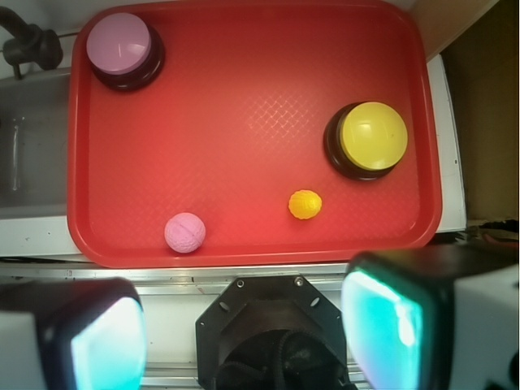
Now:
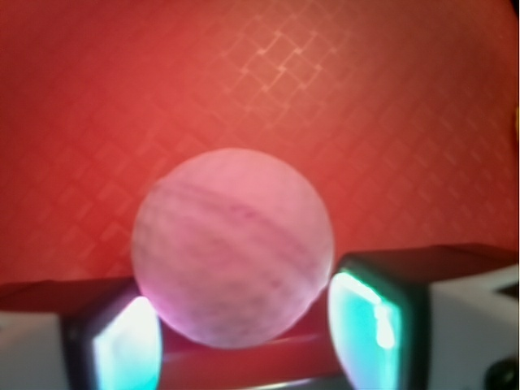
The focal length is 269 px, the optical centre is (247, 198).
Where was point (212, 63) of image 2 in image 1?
[191, 192]
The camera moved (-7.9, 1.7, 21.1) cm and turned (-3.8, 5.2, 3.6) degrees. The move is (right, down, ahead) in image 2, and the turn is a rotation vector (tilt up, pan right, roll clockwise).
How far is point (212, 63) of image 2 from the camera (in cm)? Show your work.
Match in image 1: (191, 192)
Lens distortion: small
Corrected for the turn = (191, 192) rotated by (3.8, -5.2, -3.6) degrees = (164, 178)
Disparity in y = 178 − 63 = 115 px
Pixels from centre = 178 − 198 = -20 px
Depth = (focal length × move down − pixels from centre × move ahead) / disparity = (269 × 1.7 − (-20) × 21.1) / 115 = (457.3 − (-422)) / 115 = 879.3 / 115 = 7.6 cm
